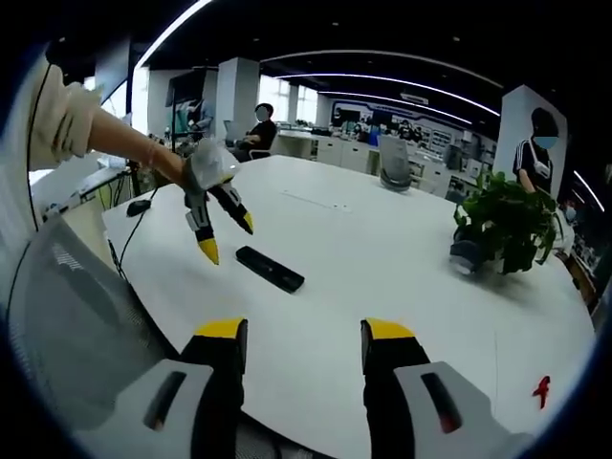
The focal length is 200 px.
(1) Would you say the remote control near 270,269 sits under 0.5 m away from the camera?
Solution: yep
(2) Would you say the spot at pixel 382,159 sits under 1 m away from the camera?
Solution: nope
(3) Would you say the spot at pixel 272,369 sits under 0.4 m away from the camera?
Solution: yep
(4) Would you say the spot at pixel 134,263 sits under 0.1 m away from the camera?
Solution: nope
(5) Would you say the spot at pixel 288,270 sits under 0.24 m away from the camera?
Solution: nope
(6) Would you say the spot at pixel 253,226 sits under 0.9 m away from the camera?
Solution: yep
